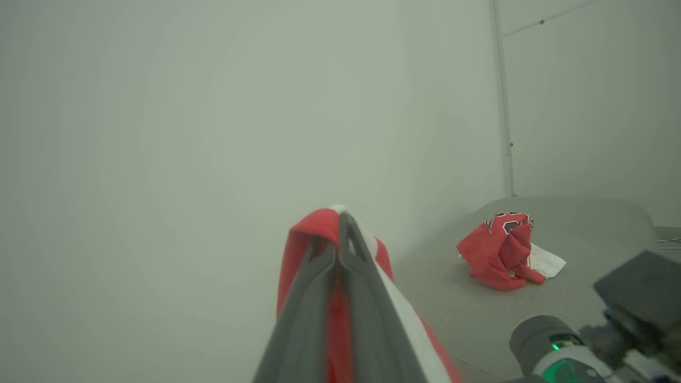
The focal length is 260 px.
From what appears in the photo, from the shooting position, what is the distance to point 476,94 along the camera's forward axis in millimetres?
1124

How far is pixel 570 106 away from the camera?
893 millimetres

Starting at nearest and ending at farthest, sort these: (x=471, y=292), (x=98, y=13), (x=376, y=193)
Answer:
(x=98, y=13) → (x=471, y=292) → (x=376, y=193)

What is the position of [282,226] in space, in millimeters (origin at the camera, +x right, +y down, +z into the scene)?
(-146, 62, 631)

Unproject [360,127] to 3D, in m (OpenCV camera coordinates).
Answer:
(0.055, -0.217, 0.767)

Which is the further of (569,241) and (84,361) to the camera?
(569,241)

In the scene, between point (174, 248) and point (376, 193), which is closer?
point (174, 248)

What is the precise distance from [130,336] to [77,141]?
1.134 feet

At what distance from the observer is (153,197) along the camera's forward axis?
461mm

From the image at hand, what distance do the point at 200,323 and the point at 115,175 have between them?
32.4 cm

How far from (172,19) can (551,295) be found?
891mm

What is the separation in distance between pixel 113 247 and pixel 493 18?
146.2 centimetres

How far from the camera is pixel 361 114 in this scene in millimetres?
766

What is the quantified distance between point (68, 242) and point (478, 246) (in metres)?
0.740

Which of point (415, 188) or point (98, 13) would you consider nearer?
point (98, 13)

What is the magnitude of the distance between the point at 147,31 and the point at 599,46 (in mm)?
1256

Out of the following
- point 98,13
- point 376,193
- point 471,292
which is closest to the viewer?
point 98,13

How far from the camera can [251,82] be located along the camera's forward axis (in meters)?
0.567

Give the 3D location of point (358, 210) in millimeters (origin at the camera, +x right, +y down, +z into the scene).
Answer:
(48, 26, 770)

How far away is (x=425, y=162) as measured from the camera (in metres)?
0.897

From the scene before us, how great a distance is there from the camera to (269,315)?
62.1 centimetres

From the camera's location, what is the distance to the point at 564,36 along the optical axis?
0.868 meters

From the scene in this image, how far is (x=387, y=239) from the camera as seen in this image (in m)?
0.838
